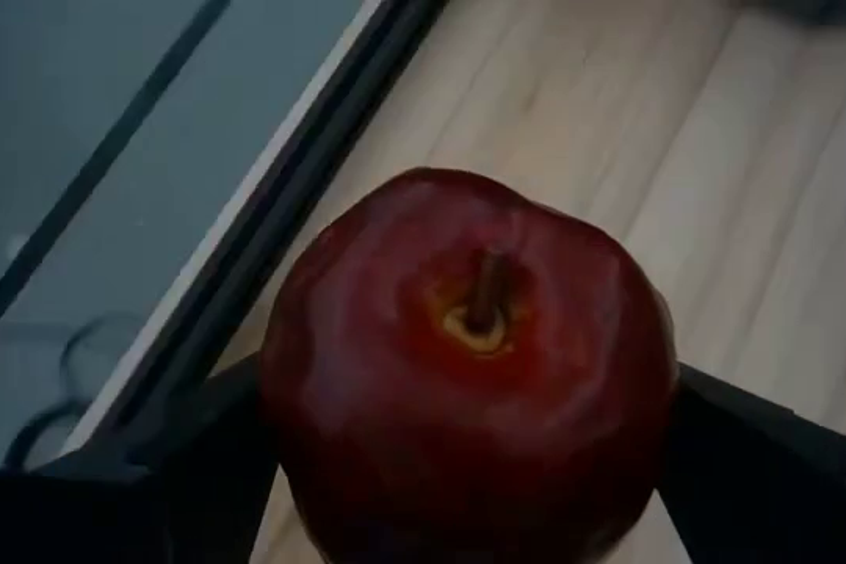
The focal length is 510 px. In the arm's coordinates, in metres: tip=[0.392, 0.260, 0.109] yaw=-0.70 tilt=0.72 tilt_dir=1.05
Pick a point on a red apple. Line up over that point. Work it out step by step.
Red apple: at (464, 368)
Where the gripper would land: (468, 375)
Gap right in the picture ≈ 0.002 m
Gap up in the picture ≈ -0.007 m
Picture right, in the arm's axes = (cos(yaw), sin(yaw)) = (cos(-0.70), sin(-0.70)) = (0.765, -0.644)
Picture up, in the arm's axes = (-sin(yaw), cos(yaw)) = (0.644, 0.765)
Move = gap right · picture right + gap up · picture up = 0.002 · (0.765, -0.644) + (-0.007) · (0.644, 0.765) = (-0.003, -0.007) m
Goal = tip + move = (0.392, 0.260) + (-0.003, -0.007) = (0.389, 0.253) m
Length of the move = √((-0.003)² + (-0.007)²) = 0.008 m
Already lined up (within 0.02 m)? 0.008 < 0.02, so yes
